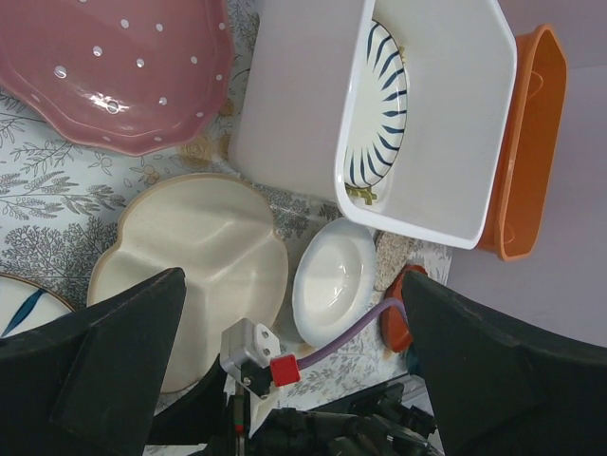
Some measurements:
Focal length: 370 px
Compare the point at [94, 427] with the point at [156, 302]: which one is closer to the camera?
point at [94, 427]
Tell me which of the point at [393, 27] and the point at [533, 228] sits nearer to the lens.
point at [393, 27]
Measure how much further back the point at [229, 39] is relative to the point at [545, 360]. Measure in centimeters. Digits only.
28.0
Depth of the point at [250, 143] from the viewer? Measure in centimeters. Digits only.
34.8
